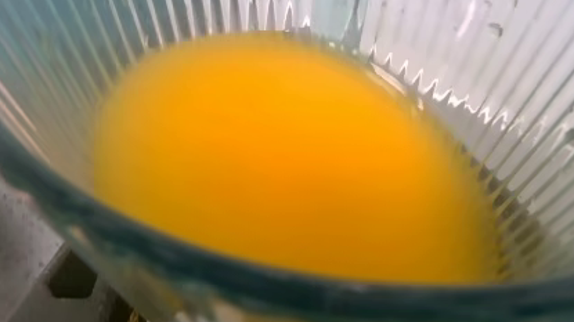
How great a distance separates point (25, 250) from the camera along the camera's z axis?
0.200 m

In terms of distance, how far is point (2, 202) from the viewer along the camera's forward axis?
0.210m

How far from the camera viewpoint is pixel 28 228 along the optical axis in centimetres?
20.7

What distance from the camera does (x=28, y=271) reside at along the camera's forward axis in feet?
0.640
